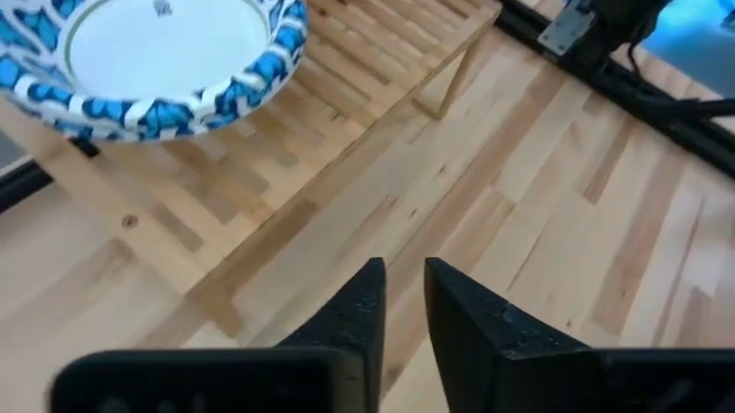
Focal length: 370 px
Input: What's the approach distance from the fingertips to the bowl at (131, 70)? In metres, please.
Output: 0.165 m
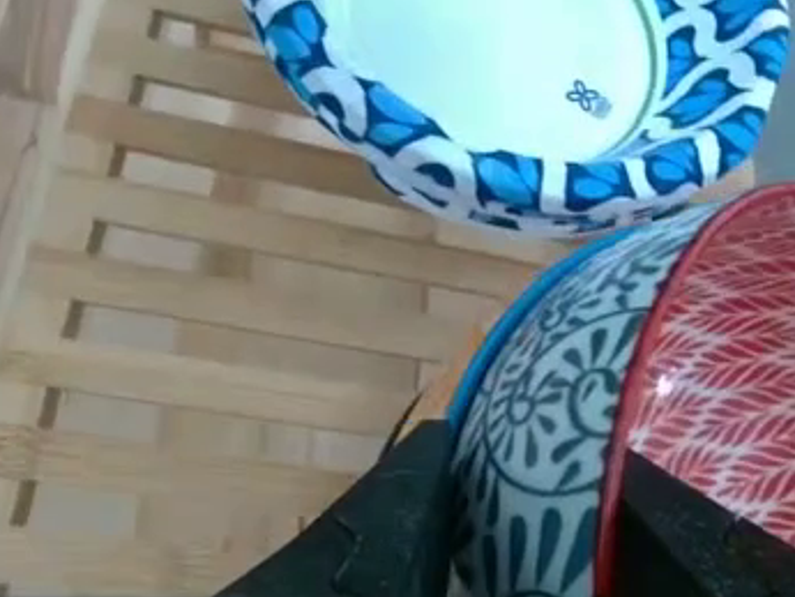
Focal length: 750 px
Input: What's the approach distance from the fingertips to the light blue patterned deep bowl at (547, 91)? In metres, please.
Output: 0.191 m
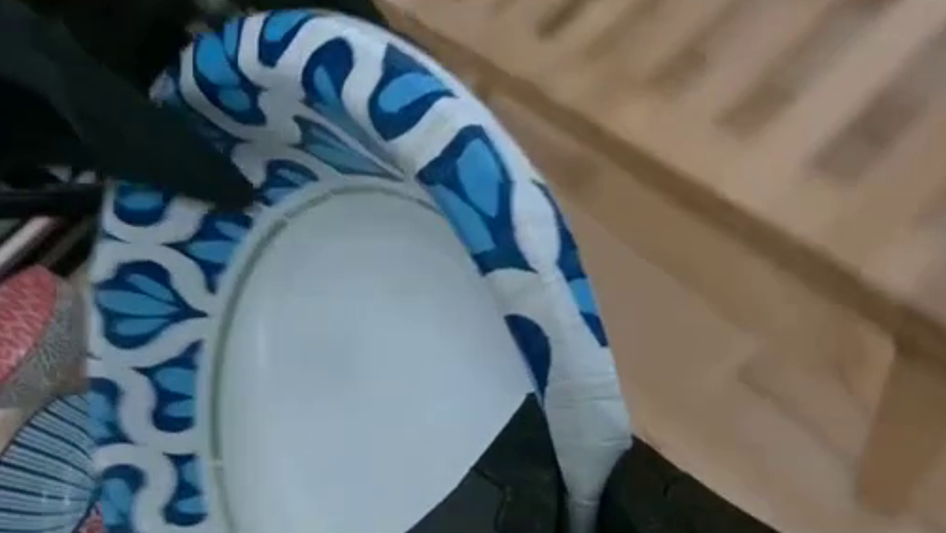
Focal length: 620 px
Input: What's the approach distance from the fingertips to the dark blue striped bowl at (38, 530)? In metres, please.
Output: 0.227 m
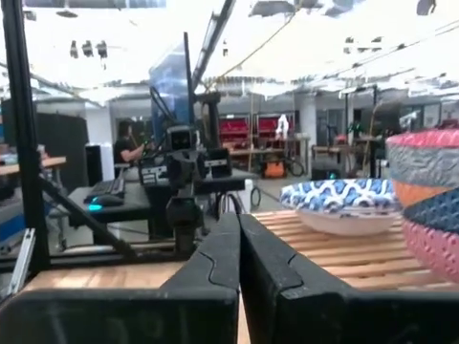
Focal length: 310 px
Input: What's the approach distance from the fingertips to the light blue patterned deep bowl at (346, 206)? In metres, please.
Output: 0.243 m
